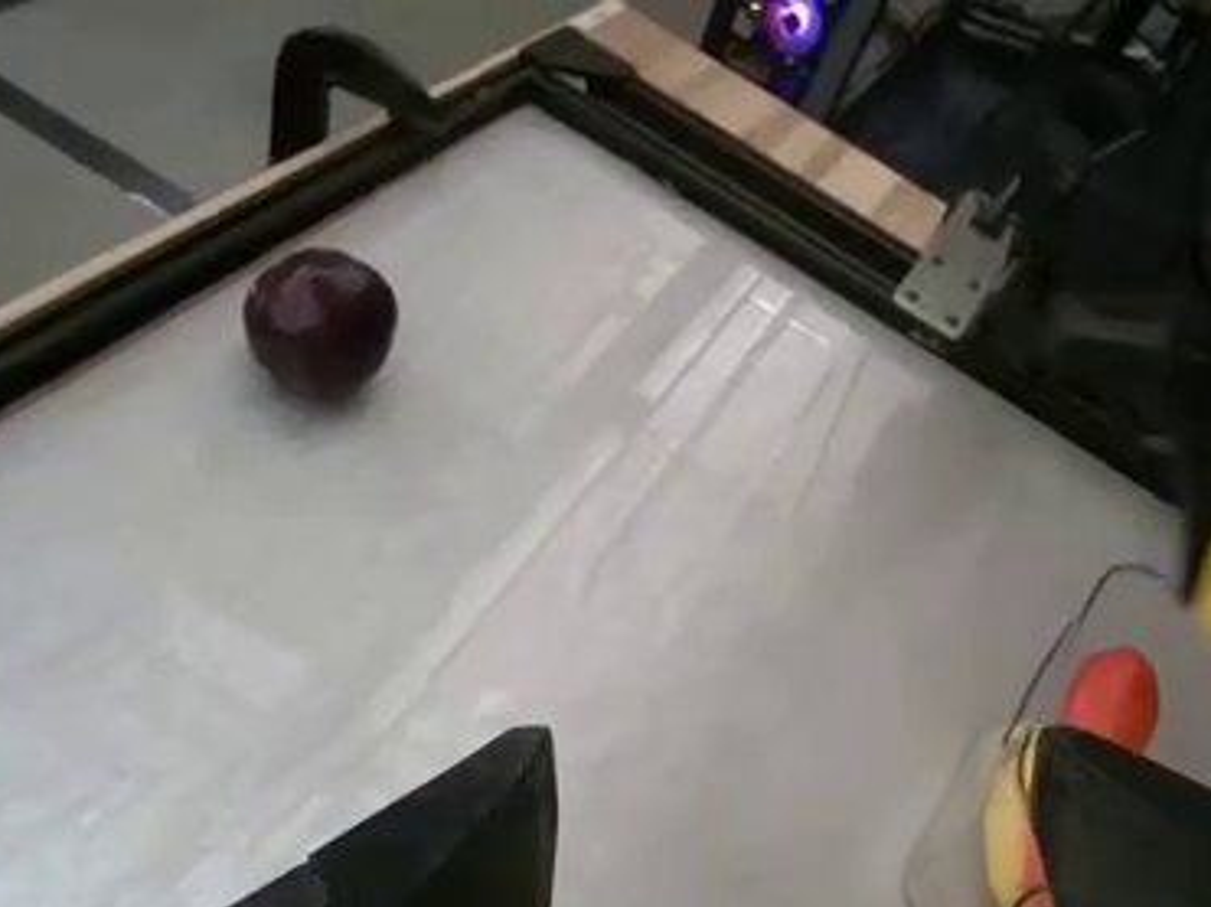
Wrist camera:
Q: Can you estimate how wide the purple fruit @ <321, 308> actually is? Tell me briefly.
A: Probably around 6.4 cm.
Q: Please tell me the depth of the purple fruit @ <321, 308> as seen from the camera. Tell me briefly.
A: Roughly 46.6 cm.
